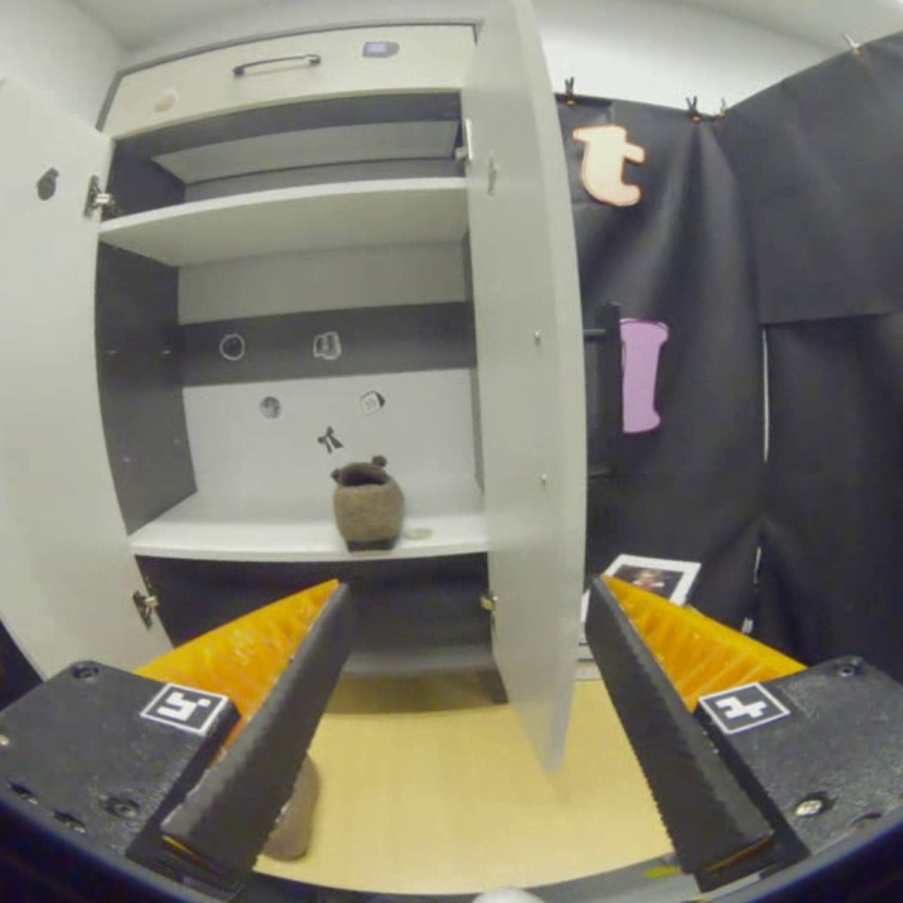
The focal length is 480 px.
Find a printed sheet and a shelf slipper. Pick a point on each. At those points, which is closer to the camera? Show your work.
Printed sheet: pixel (653, 578), depth ≈ 76.6 cm
Shelf slipper: pixel (369, 505), depth ≈ 50.6 cm
Compare the depths: 50.6 < 76.6
Answer: shelf slipper
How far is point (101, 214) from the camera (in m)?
0.426
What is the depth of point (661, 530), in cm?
115.5
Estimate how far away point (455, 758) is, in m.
0.459
